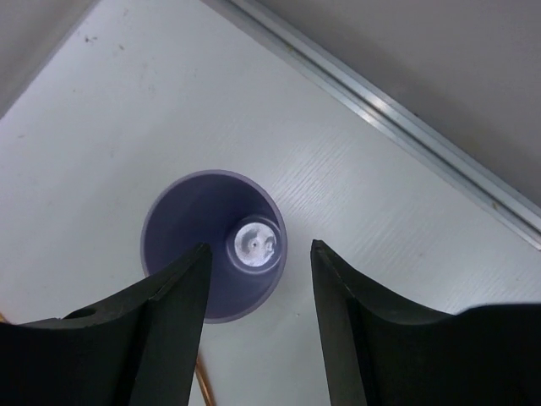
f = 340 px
Q1. If I tell a helper to swap the metal rail located at (406, 136) with the open cup located at (195, 229), in which direction would they carry the open cup located at (195, 229) across the image, left or right?
A1. right

Q2. If the arm must stay on the far side of the open cup located at (195, 229) from the metal rail located at (406, 136), which side of the open cup located at (195, 229) should it be on, right or left?
A2. left

